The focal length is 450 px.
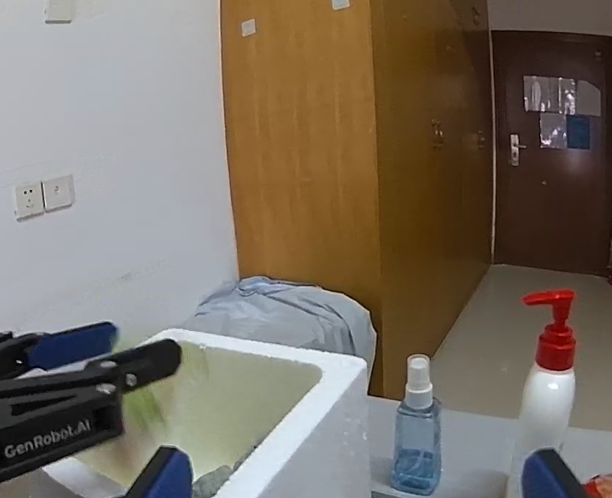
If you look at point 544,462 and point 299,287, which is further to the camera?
point 299,287

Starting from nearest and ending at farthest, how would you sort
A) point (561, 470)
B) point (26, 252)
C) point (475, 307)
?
1. point (561, 470)
2. point (26, 252)
3. point (475, 307)

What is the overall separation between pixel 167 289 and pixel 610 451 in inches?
50.11

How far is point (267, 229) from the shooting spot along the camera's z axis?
1561 millimetres

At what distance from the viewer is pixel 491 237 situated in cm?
334.7

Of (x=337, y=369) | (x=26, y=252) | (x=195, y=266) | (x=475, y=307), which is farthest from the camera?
(x=475, y=307)

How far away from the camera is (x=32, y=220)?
37.64 inches

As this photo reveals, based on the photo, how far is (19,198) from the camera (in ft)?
3.018

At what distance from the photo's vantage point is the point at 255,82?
1.443m

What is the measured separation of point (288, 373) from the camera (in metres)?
0.275

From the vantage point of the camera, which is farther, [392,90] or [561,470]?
[392,90]

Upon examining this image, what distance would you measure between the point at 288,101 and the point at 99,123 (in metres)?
0.595

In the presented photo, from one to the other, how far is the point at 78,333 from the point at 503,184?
140.22 inches

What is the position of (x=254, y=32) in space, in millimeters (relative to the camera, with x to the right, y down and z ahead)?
(-192, -751, 1400)

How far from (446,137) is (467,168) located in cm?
56.7

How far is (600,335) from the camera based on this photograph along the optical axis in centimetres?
205.1

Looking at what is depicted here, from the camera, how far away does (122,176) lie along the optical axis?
3.925ft

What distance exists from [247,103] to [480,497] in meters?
1.415

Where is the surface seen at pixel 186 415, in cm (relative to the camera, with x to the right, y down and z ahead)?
(-9.6, 12.7, 32.3)

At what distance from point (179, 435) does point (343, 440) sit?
0.160m

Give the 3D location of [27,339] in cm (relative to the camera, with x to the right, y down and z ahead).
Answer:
(-14.4, 3.9, 19.3)

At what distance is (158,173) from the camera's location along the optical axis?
1307 mm
